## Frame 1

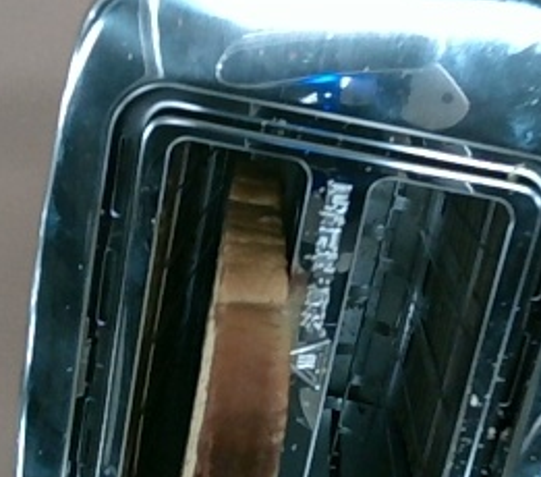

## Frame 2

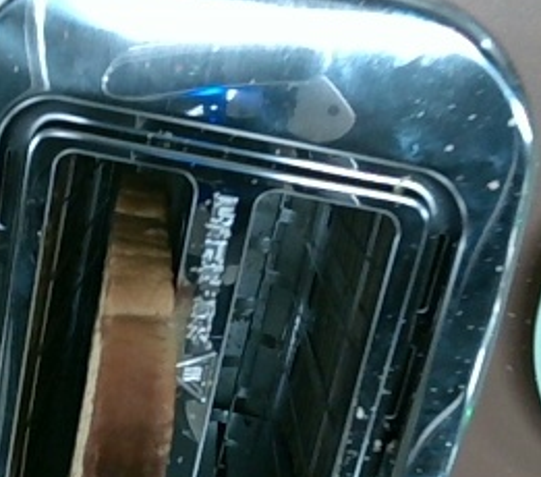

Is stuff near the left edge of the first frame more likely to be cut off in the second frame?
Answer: yes
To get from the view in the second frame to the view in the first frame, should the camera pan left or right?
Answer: left
